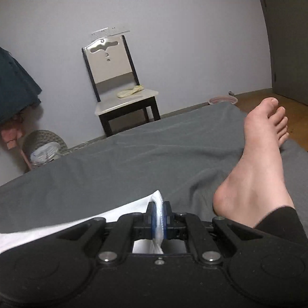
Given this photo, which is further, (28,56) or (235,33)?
(235,33)

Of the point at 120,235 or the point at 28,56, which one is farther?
the point at 28,56

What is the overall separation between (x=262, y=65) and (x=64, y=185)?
7.968 ft

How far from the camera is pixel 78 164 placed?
346 millimetres

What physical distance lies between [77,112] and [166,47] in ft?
3.279

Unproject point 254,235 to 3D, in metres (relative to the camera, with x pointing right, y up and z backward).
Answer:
(0.046, -0.037, -0.066)

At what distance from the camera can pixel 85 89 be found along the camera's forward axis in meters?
1.393

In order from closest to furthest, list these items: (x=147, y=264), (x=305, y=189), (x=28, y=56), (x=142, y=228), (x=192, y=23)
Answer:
(x=147, y=264) < (x=142, y=228) < (x=305, y=189) < (x=28, y=56) < (x=192, y=23)

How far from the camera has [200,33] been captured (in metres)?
1.437

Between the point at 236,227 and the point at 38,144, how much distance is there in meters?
1.629

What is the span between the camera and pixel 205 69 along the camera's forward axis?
5.284ft

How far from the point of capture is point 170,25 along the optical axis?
1348 mm

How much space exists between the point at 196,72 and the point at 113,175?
5.366ft

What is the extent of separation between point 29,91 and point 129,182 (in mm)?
1234

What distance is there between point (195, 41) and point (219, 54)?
0.309 m

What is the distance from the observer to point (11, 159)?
1.144 m

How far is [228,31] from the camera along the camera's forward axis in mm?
1482

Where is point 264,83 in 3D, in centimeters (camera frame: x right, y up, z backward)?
(143.2, 95.9, -187.9)

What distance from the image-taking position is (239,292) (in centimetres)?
3.7

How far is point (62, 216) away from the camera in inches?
9.09

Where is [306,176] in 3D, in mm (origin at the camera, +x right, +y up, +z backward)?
(238, -31, -201)

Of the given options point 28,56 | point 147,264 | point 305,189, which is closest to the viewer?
point 147,264

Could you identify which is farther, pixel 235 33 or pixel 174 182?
pixel 235 33
